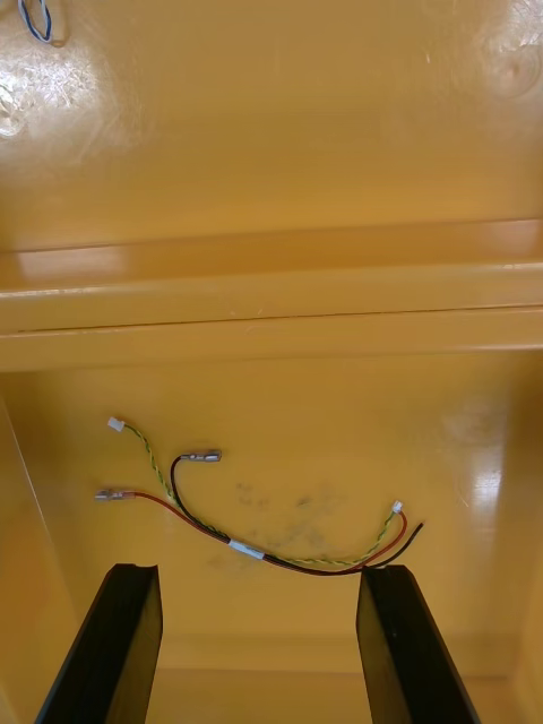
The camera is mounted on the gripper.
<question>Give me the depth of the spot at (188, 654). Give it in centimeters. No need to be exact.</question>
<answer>32 centimeters, roughly.</answer>
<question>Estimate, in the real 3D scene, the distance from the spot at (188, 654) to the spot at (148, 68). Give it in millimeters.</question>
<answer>Around 356 millimeters, point to point.</answer>
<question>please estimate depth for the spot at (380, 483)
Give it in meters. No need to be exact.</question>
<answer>It's roughly 0.25 meters from the lens.</answer>
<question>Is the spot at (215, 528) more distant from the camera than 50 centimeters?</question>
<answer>no</answer>
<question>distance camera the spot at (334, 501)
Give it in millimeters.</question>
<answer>That's 255 millimeters.</answer>
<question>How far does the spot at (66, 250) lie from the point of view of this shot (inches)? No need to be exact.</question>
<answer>Maybe 8 inches.</answer>
